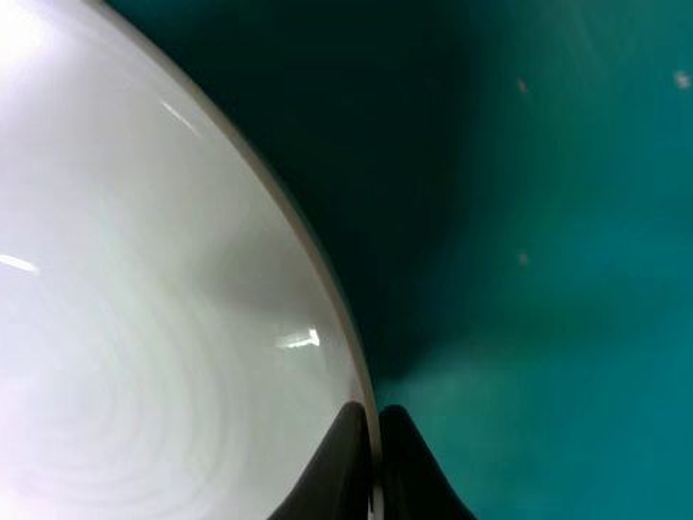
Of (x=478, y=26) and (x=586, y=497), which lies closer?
(x=478, y=26)

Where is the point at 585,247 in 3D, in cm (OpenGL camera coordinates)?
(4.7, 0.2, -8.9)

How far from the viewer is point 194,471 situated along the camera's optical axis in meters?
0.12

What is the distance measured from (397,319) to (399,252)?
0.052ft

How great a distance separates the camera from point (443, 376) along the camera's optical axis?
10.5cm

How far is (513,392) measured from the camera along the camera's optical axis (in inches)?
4.10

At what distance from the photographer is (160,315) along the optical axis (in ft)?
0.35

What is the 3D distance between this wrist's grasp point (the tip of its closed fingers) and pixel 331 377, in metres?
0.01

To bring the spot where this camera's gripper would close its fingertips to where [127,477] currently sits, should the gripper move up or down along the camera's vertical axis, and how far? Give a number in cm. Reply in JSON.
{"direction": "down", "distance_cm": 2.2}

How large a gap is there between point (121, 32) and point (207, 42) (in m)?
0.02

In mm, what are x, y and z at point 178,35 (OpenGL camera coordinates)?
(-30, 41, -86)

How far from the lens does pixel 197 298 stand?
0.10m

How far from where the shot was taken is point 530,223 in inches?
3.49

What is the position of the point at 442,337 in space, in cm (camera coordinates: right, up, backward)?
(2.1, -1.7, -10.2)

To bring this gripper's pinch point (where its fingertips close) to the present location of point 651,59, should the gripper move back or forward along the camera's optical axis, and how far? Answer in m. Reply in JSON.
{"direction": "back", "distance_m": 0.020}

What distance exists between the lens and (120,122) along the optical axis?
9.4 centimetres

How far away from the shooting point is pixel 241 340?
10.5 cm

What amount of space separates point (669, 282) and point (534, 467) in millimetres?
55

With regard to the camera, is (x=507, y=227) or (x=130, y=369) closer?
(x=507, y=227)

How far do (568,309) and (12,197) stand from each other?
120 millimetres

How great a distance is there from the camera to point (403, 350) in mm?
104

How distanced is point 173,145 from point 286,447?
0.237 feet

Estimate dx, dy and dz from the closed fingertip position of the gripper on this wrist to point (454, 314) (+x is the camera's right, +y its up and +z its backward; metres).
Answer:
(0.018, 0.023, -0.004)

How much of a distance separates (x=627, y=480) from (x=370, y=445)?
0.229 ft
